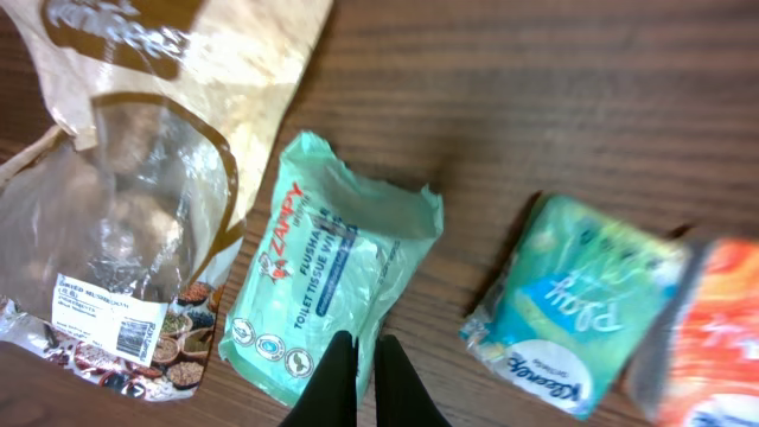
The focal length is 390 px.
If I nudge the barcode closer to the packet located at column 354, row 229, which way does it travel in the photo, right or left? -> right
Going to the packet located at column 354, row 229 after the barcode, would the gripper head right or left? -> right
